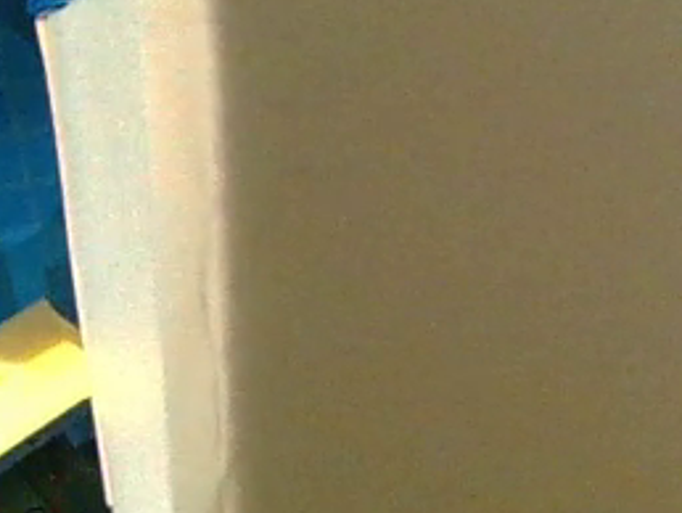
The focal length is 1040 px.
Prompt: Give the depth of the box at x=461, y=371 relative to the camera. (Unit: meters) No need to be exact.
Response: 0.07m

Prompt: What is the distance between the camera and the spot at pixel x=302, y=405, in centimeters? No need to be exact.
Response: 6cm

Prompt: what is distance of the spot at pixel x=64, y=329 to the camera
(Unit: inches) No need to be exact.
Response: 12in

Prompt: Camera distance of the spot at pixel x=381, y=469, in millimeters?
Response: 66mm

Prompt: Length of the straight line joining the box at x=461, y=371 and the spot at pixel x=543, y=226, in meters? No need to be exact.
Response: 0.01m

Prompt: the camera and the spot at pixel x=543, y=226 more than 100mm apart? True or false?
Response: false

